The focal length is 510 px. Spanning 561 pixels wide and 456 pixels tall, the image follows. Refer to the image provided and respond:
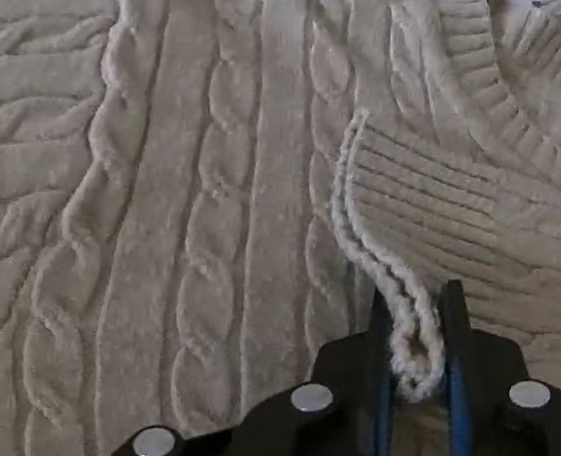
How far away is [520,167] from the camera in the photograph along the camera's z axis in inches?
6.47

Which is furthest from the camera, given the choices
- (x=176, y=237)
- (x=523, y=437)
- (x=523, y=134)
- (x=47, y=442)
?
(x=523, y=134)

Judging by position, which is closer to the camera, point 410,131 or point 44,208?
point 44,208

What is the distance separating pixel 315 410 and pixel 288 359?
0.036 metres

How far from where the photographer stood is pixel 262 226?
0.122 metres

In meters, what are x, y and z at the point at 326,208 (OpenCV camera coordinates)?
(0.012, -0.005, 0.131)

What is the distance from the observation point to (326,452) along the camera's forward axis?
0.240 feet

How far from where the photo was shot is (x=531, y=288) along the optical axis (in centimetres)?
14.8

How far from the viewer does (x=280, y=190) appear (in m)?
0.128

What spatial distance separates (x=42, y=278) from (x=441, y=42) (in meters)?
0.142

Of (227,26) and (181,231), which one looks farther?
(227,26)

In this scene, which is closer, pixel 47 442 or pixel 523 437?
pixel 523 437

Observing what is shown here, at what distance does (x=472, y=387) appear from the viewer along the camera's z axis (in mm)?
80

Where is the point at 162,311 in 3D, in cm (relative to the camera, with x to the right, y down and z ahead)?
(-2.6, 1.8, 10.7)

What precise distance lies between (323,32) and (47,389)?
0.123 metres

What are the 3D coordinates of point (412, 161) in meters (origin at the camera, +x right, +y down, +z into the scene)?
(0.039, -0.020, 0.147)

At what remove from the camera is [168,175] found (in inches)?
4.62

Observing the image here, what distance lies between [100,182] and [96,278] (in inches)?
0.82

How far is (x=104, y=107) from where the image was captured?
115 mm

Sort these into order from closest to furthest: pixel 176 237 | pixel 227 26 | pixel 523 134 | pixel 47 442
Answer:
pixel 47 442
pixel 176 237
pixel 227 26
pixel 523 134

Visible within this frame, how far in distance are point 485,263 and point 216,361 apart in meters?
0.085

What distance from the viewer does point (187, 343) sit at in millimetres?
107

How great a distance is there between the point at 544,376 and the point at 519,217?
54mm
